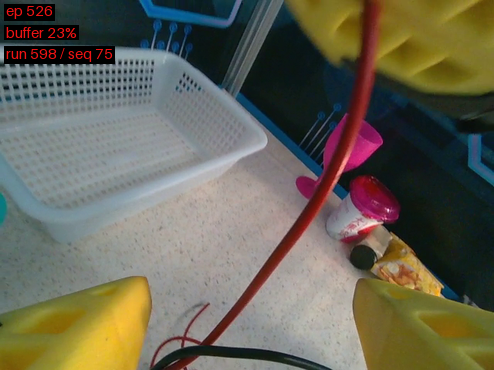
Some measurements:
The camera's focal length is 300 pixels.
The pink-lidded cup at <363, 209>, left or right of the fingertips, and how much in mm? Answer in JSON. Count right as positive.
{"right_mm": 178}

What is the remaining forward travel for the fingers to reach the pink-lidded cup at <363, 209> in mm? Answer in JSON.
{"answer_mm": 345}

